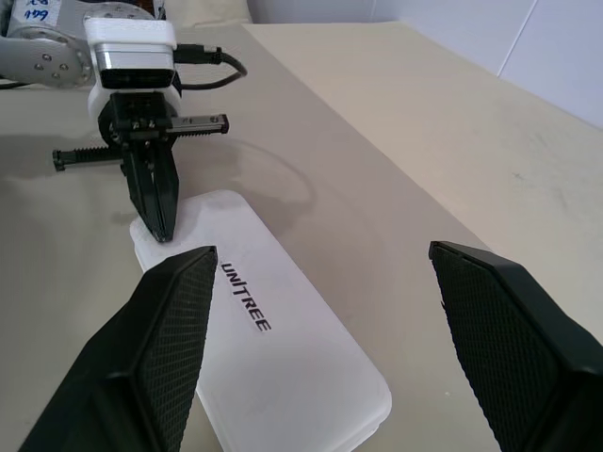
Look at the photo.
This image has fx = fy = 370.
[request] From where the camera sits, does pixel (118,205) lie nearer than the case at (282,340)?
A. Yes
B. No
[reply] B.
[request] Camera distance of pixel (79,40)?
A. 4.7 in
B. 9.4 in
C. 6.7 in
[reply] B.
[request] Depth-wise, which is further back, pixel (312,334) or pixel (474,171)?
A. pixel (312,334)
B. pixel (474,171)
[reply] B.
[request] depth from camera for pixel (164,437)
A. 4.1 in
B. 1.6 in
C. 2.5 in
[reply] C.
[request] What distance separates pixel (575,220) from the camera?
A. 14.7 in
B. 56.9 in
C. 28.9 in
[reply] A.
